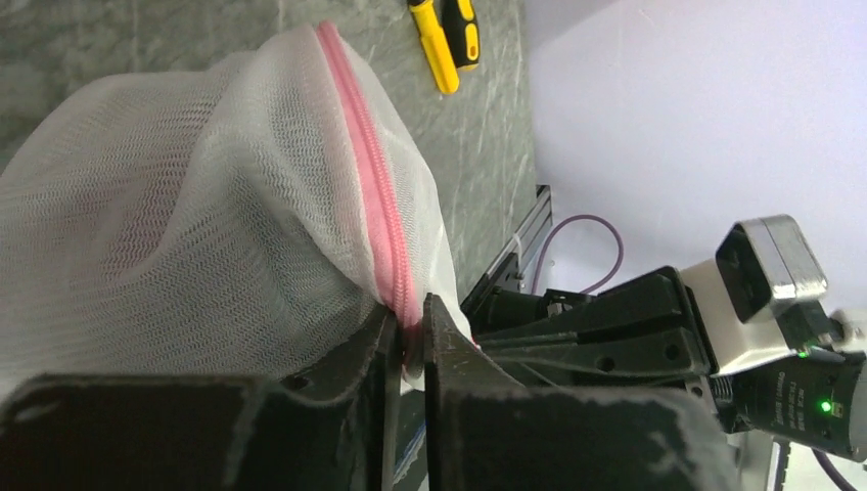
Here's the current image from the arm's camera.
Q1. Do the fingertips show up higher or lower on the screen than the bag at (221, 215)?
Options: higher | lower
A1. lower

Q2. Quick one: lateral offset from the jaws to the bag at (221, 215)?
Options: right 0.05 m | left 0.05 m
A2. left 0.05 m

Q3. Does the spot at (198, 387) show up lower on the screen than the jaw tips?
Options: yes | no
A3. yes

